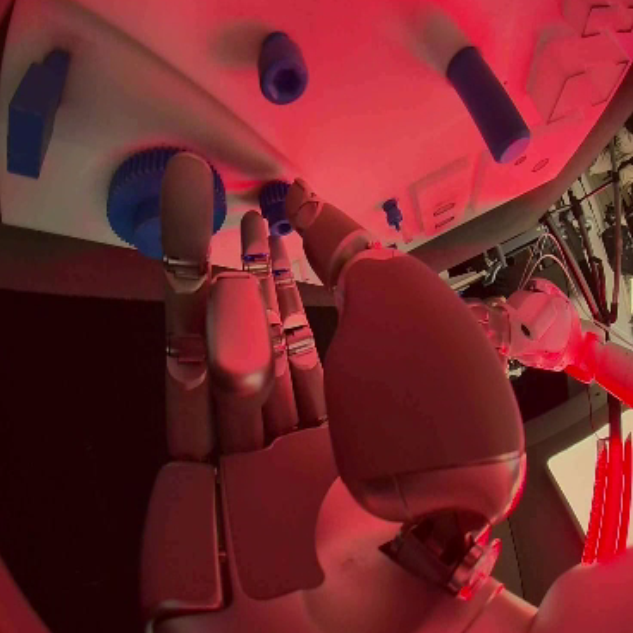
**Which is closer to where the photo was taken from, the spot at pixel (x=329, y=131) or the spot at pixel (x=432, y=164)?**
the spot at pixel (x=329, y=131)

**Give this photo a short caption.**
Robot hand near blue parts

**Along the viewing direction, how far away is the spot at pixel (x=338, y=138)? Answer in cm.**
9.2 centimetres

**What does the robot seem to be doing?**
It seems to be handling or placing a small blue gear on a pale board.

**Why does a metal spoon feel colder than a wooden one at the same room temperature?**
Metal conducts heat away from your hand faster than wood does.

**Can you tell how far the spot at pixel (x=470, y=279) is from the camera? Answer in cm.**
136.1 centimetres

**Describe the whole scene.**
A jointed robot hand reaches toward a pale surface that holds several blue parts, including toothed wheels and rounded pegs. Red light tints much of the view. Part of another robot arm or hand is visible on the right, with cables and equipment behind it.

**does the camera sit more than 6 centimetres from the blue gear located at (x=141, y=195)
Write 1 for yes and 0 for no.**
1

